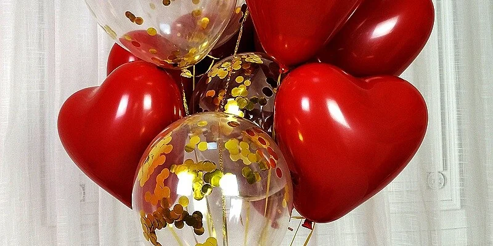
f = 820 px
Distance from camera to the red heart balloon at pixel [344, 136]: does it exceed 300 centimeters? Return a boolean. false
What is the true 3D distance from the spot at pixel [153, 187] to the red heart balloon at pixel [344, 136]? roughly 34 centimeters
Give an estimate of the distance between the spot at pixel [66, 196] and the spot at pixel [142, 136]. roughly 52 centimeters
